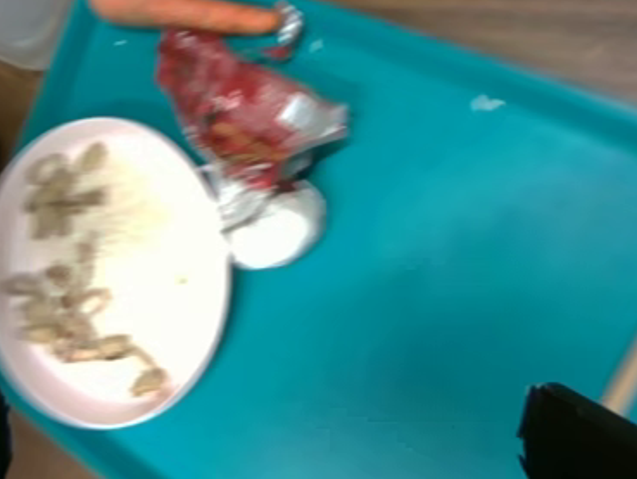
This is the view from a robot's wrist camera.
**Question:** Along the gripper's pointing direction, how far is the fingertip plane from the large teal tray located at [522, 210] (metres)? Leave out the unit.
**Answer:** 0.174

**Question:** How far forward must the end effector still travel before its fingertips draw level with the carrot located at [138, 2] (metres)? Leave out the unit.
**Answer:** 0.282

**Question:** In image terms, is the carrot left of the end effector? (yes/no)
**Answer:** yes

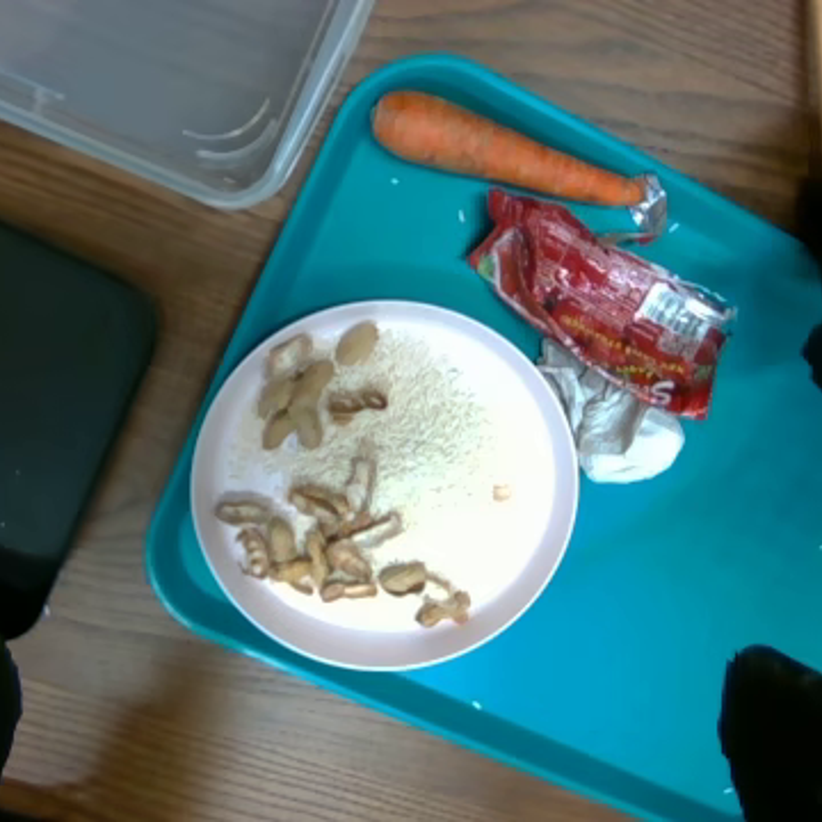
**Question:** Along the gripper's pointing direction, how far is the fingertip plane from the teal tray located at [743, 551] (metres)? Leave out the unit.
**Answer:** 0.251

**Question:** How far forward must the end effector still travel before its fingertips draw level with the red wrapper (metres)? Leave out the unit.
**Answer:** 0.265

**Question:** In image terms, is the teal tray left of the end effector? (yes/no)
**Answer:** no

